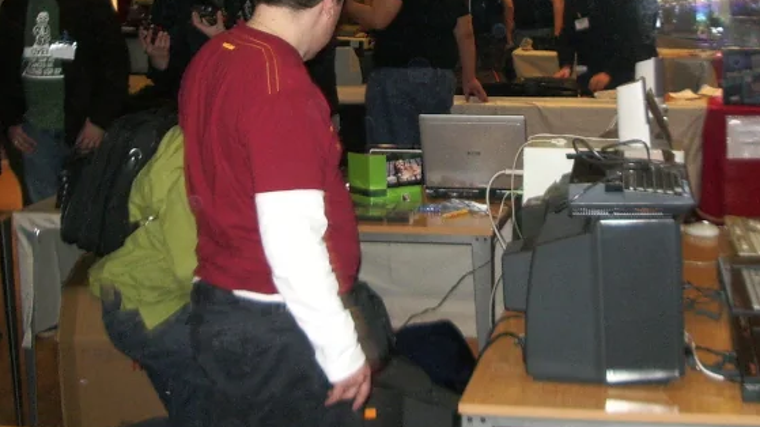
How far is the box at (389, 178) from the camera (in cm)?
411.8
